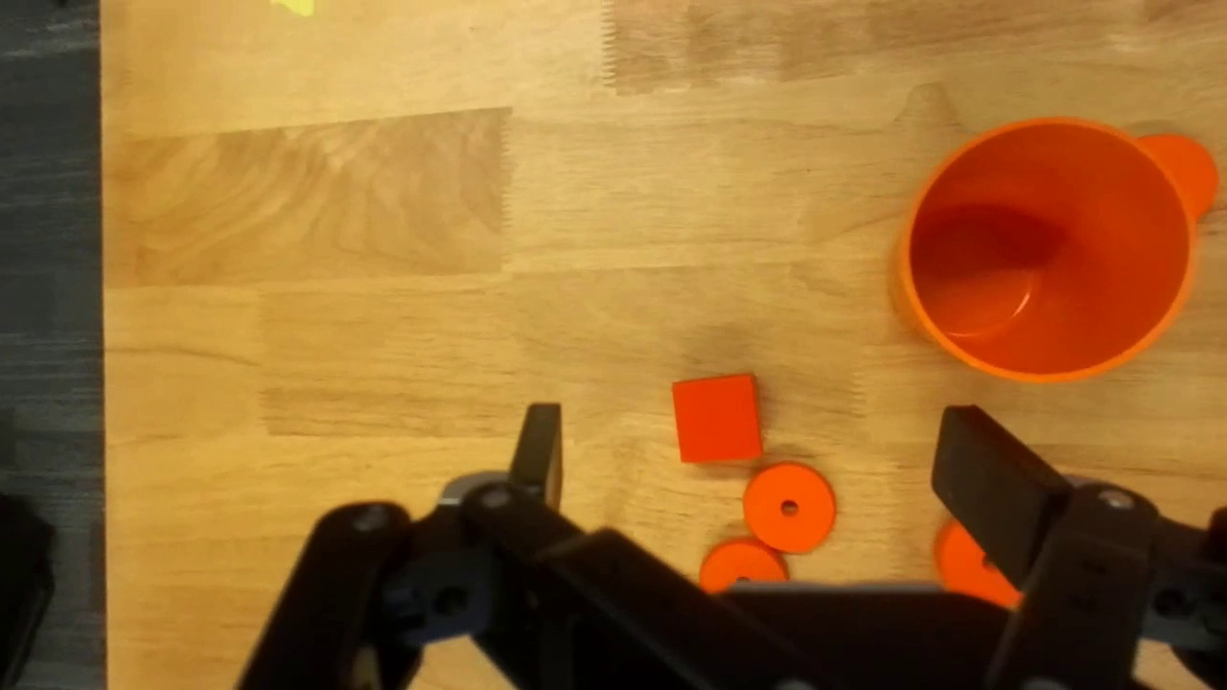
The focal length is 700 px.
- the red-orange cube real width: 3.2 cm
